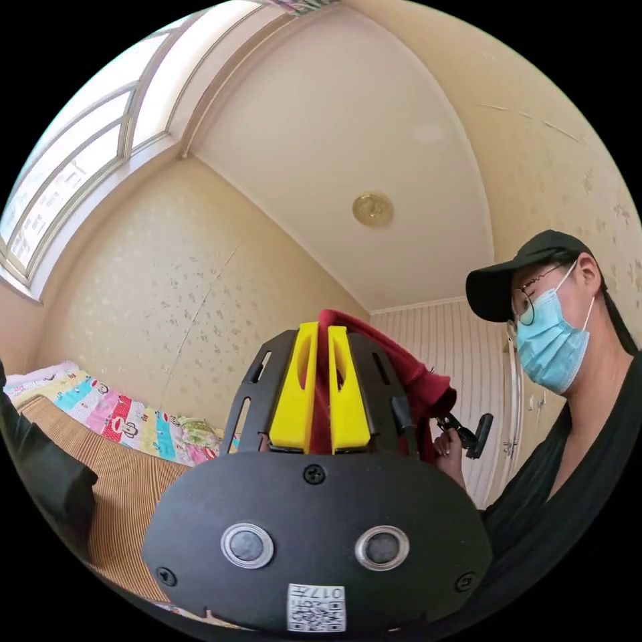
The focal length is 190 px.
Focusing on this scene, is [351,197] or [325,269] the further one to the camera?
[325,269]

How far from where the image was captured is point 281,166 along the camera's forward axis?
151.8cm

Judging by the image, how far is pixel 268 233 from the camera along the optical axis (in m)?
2.081

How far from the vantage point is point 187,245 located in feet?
4.697

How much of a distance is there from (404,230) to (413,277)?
2.564 ft

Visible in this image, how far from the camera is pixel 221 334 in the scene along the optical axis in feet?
5.401

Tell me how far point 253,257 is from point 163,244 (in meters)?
0.969

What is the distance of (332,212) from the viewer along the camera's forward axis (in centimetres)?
190.0

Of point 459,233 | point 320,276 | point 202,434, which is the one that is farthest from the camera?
point 320,276

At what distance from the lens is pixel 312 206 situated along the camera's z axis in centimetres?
187.8

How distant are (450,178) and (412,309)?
2.184 m

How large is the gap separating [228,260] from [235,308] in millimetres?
512

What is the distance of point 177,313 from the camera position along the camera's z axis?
1.367 meters

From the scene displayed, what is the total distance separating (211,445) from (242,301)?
4.428ft

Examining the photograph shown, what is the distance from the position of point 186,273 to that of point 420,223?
7.947 ft

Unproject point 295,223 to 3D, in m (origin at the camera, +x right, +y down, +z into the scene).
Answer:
(-0.353, -1.288, 2.126)

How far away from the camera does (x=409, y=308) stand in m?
3.081

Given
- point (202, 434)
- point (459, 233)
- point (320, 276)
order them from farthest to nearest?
point (320, 276), point (459, 233), point (202, 434)

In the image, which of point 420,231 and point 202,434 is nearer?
point 202,434

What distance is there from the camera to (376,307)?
3274 mm

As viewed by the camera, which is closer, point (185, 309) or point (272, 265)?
point (185, 309)

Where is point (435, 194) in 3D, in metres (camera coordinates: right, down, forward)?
(1.099, -1.313, 1.390)

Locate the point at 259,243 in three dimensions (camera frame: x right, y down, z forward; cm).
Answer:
(-74.6, -97.6, 198.6)
